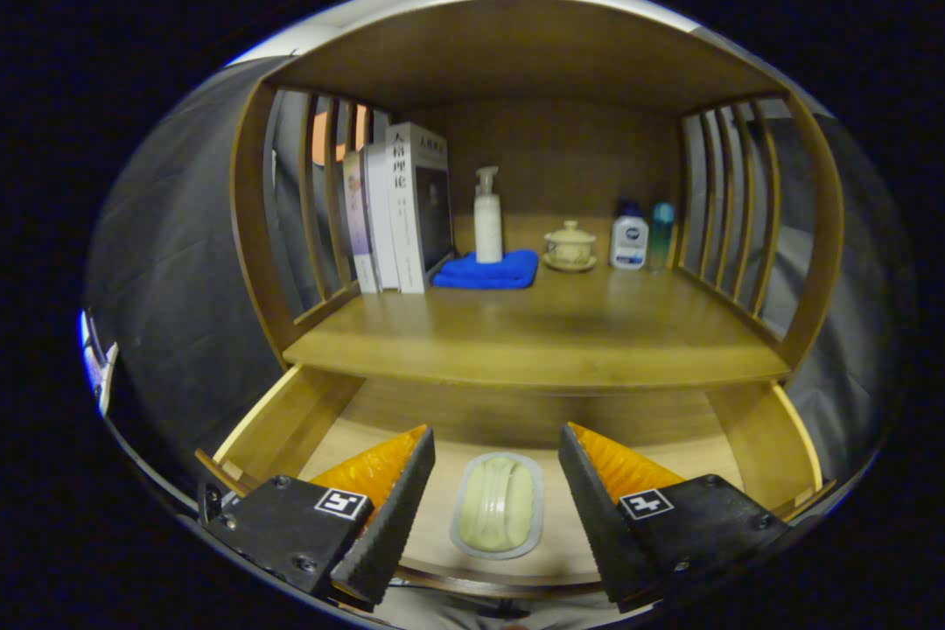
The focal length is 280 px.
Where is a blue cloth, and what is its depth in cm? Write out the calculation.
Pixel: (465, 274)
Edges: (438, 272), (536, 268)
Apparent size = √((536 - 438)² + (272 - 268)²) = 98 px
Actual size ≈ 14.0 cm
Depth = focal length · actual size / apparent size = 280 · 14.0 / 98 = 40.0 cm
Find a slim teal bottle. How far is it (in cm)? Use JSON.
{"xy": [664, 211], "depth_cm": 37.3}
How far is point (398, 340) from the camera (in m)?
0.256
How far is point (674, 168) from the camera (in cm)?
36.3
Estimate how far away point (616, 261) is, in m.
0.451
